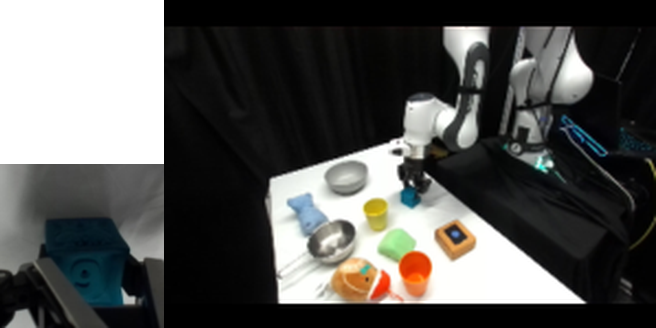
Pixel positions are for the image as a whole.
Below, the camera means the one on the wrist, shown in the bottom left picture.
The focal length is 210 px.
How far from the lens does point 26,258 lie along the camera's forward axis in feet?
0.624

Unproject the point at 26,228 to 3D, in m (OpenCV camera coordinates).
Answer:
(-0.048, -0.015, 0.175)

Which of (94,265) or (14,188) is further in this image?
(14,188)

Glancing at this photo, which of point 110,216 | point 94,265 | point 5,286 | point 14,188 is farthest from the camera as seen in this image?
point 110,216

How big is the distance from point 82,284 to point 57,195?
7.3 centimetres

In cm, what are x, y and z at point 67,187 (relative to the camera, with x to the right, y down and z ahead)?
(-1.1, -4.7, 16.3)

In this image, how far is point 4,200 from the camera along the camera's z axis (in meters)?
0.161

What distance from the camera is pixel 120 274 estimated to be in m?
0.144

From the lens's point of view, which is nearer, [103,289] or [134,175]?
[103,289]

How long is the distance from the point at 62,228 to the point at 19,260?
0.061 m

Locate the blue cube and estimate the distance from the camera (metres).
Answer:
(86,262), 0.136 metres

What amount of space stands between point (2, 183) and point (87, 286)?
0.102 metres

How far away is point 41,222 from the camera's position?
175mm

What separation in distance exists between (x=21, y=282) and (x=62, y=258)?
34 millimetres

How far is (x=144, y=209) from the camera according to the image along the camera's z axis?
0.180 meters

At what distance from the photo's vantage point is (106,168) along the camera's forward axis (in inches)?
6.33

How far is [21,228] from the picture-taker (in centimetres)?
17.5

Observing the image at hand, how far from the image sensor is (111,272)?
14.2 centimetres
